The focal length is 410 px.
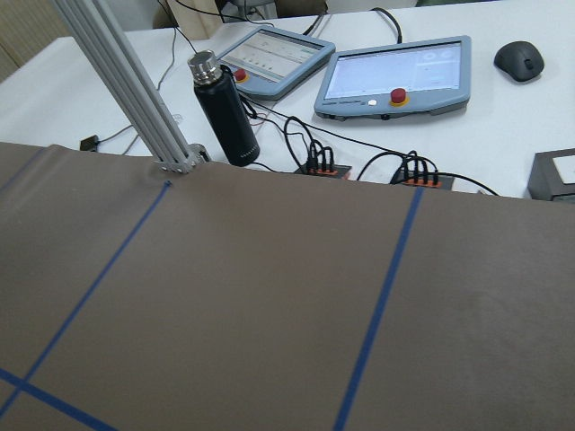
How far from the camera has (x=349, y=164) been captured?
759mm

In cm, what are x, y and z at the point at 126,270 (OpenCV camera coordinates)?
(-23.4, 8.2, 60.0)

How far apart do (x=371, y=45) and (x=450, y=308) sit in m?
0.755

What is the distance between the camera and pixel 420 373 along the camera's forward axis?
15.99 inches

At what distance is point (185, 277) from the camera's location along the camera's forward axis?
1.843ft

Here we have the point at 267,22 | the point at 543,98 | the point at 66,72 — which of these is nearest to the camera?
the point at 543,98

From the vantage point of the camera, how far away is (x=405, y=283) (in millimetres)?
470

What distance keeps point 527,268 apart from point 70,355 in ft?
1.832

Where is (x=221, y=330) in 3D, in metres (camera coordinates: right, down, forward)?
(-0.079, 0.140, 0.496)

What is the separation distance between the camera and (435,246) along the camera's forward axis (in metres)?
0.489

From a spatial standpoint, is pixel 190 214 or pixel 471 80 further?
pixel 471 80

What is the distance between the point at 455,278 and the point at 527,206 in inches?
5.12

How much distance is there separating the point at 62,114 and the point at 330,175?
0.917 meters

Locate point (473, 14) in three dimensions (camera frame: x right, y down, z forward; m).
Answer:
(0.428, -0.461, 0.954)

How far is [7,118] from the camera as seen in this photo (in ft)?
4.295

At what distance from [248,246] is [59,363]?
28.3 centimetres

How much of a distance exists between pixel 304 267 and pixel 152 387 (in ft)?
0.737

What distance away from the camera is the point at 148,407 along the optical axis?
1.508 ft

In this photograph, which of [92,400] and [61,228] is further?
[61,228]

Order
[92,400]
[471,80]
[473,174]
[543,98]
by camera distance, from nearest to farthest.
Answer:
[92,400] → [473,174] → [543,98] → [471,80]

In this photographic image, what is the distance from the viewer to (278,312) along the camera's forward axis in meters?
0.491

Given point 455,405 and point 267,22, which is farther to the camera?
point 267,22

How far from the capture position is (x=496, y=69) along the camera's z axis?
2.661 ft
